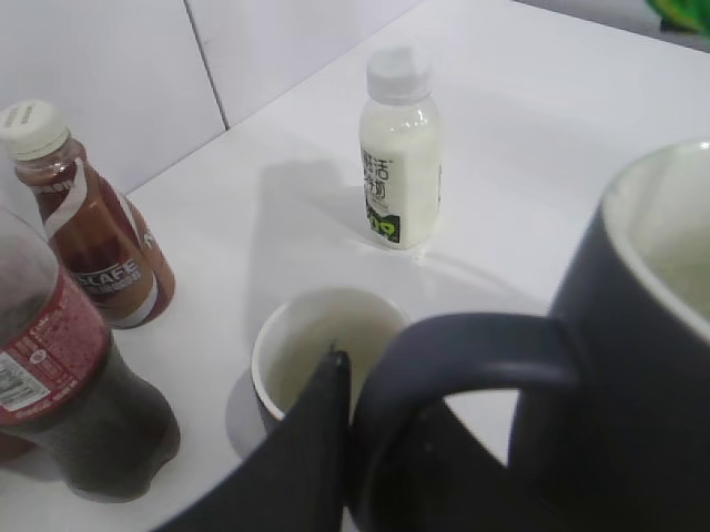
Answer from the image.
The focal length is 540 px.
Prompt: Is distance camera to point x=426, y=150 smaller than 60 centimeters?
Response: yes

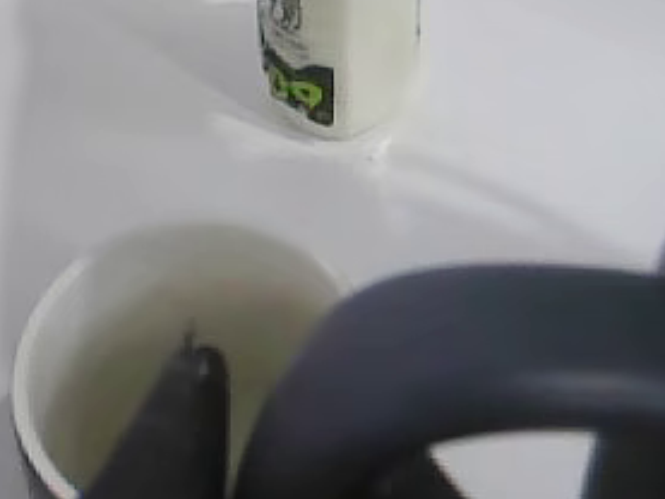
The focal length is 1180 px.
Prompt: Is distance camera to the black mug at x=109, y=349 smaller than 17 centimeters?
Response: no

